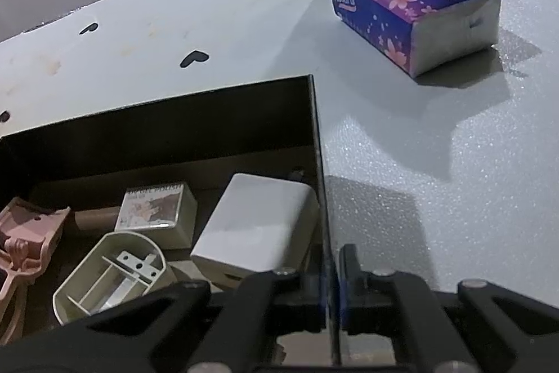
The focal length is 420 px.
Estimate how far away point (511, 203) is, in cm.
21.0
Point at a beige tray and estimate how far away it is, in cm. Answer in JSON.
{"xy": [113, 285], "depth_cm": 18.6}
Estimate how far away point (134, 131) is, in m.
0.205
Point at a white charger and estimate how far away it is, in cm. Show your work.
Pixel: (257, 229)
Edges: (209, 218), (309, 250)
Apparent size = √((309 - 209)² + (250 - 218)²) = 105 px
True size ≈ 4.9 cm
Distance from the camera = focal length · true size / apparent size = 420 · 4.9 / 105 = 19.6 cm
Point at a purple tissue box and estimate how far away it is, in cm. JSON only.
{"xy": [415, 9], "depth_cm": 26.3}
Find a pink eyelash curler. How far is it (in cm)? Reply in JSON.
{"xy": [18, 266], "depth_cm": 16.7}
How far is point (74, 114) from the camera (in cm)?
32.1
